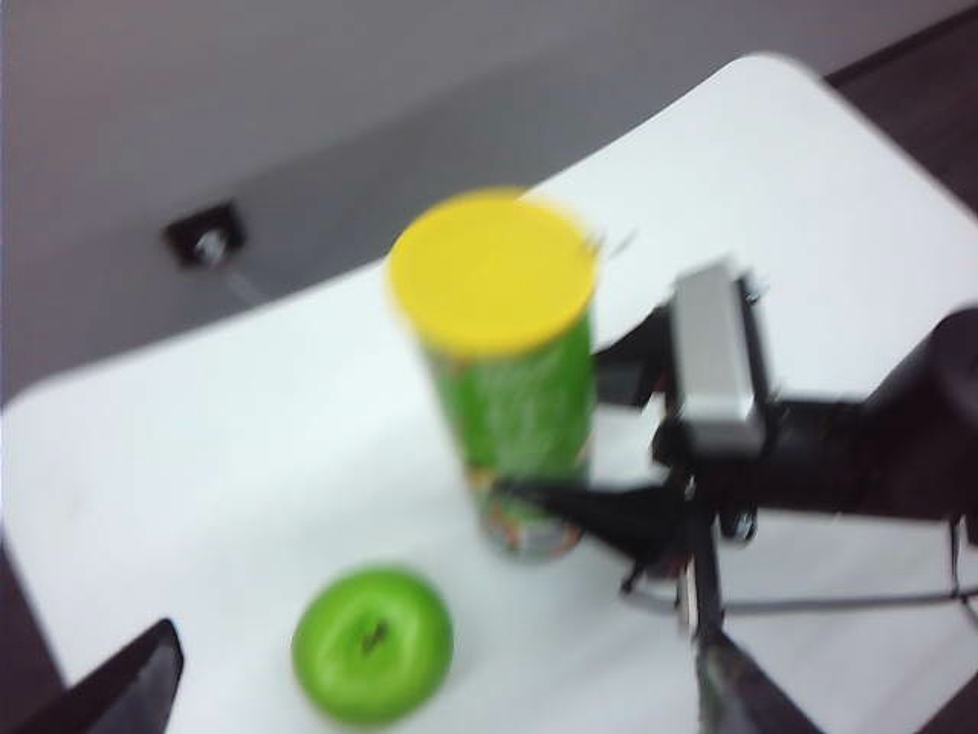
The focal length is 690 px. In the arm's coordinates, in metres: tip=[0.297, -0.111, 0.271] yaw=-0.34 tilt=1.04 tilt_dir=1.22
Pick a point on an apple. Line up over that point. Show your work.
Apple: pixel (372, 641)
Going straight down, the gripper lands: below the image
Gap right in the image ≈ -0.047 m
Gap up in the image ≈ 0.040 m
Image right, in the arm's axes = (cos(yaw), sin(yaw)) = (cos(-0.34), sin(-0.34)) = (0.943, -0.333)
Image up, in the arm's axes = (-sin(yaw), cos(yaw)) = (0.333, 0.943)
Move = gap right × image right + gap up × image up = -0.047 × (0.943, -0.333) + 0.040 × (0.333, 0.943) = (-0.031, 0.053) m
Target = tip + move = (0.297, -0.111) + (-0.031, 0.053) = (0.266, -0.058) m
Length of the move = √((-0.031)² + 0.053²) = 0.061 m
Lined up before the move (within 0.02 m)? 0.061 ≥ 0.02, so no
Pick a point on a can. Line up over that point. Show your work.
Can: pixel (494, 268)
Going straight down, the gripper lands: below the image
Gap right in the image ≈ 0.006 m
Gap up in the image ≈ 0.127 m
Image right, in the arm's axes = (cos(yaw), sin(yaw)) = (cos(-0.34), sin(-0.34)) = (0.943, -0.333)
Image up, in the arm's axes = (-sin(yaw), cos(yaw)) = (0.333, 0.943)
Move = gap right × image right + gap up × image up = 0.006 × (0.943, -0.333) + 0.127 × (0.333, 0.943) = (0.048, 0.118) m
Target = tip + move = (0.297, -0.111) + (0.048, 0.118) = (0.345, 0.007) m
Length of the move = √(0.048² + 0.118²) = 0.127 m
Lined up before the move (within 0.02 m)? 0.127 ≥ 0.02, so no
